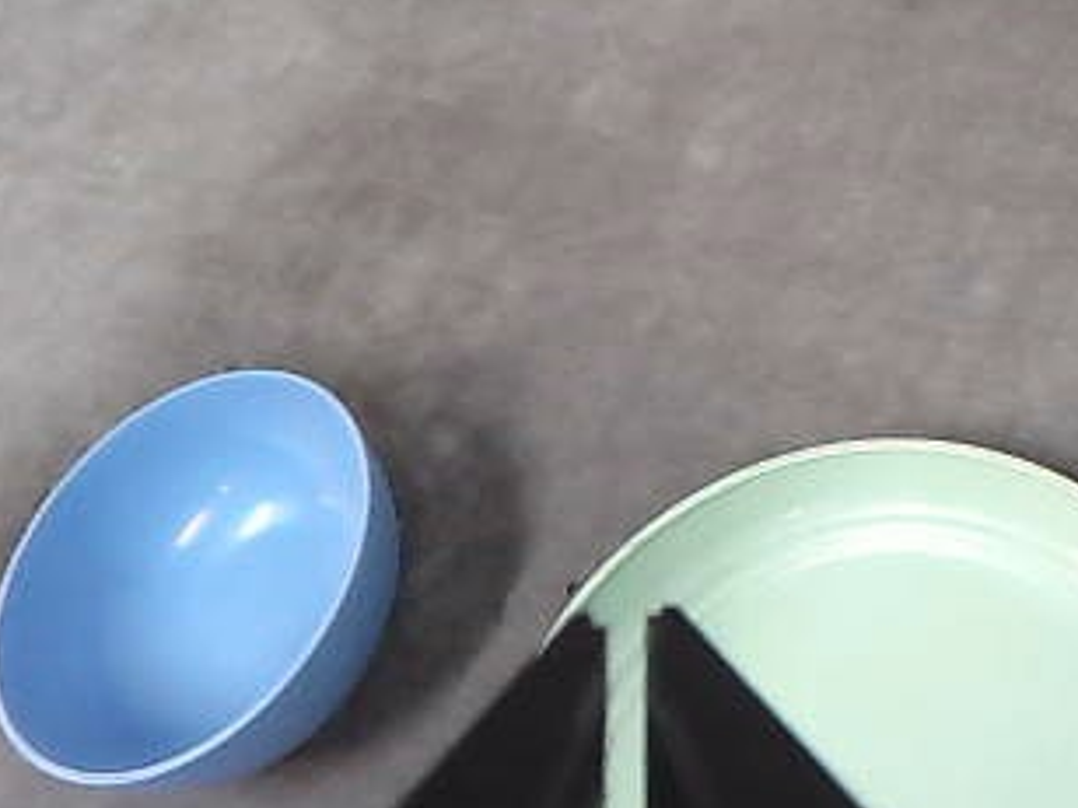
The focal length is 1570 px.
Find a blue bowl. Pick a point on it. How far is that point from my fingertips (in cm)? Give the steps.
Where the fingertips would meet: at (631, 664), depth ≈ 12.3 cm
Blue bowl: at (190, 575), depth ≈ 53.0 cm
Ahead = object depth − fingertip depth = 53.0 − 12.3 = 40.7 cm
Right of the fingertips ≈ -14.5 cm
Down from the fingertips ≈ 6.8 cm
Distance = √(ahead² + right² + down²) = √(40.7² + (-14.5)² + 6.8²) = 43.7 cm
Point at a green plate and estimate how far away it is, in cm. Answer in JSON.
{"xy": [978, 711], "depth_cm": 40.6}
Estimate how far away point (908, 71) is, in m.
0.54
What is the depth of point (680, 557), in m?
0.45
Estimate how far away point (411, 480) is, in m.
0.53
